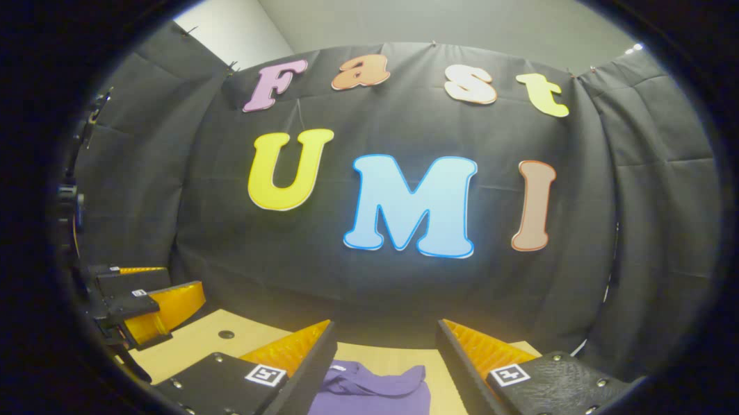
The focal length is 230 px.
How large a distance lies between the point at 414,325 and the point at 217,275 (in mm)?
689

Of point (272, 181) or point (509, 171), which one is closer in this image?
point (509, 171)

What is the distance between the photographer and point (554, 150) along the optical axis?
1.676 feet

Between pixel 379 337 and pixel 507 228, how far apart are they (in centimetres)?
49.7

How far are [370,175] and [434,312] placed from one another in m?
0.462

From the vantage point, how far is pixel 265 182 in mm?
657

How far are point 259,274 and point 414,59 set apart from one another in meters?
1.032

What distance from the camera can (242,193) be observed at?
2.187 feet

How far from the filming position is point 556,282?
0.461 m

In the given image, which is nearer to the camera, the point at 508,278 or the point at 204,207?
the point at 508,278

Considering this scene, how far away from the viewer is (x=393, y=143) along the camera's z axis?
0.613m

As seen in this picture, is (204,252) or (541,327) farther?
(204,252)

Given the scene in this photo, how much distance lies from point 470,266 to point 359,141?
0.505m

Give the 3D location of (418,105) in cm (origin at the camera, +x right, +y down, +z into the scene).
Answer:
(14.6, -37.1, 62.6)

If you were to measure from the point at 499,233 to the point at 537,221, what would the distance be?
128 mm

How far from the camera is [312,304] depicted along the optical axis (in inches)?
22.73

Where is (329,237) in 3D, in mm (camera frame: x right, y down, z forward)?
(-112, 93, 603)

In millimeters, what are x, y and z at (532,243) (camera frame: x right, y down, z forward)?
(447, 105, 487)

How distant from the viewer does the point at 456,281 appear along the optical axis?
0.517 m

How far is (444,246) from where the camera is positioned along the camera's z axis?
20.72 inches

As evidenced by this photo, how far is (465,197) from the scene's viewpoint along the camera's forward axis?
0.530 metres
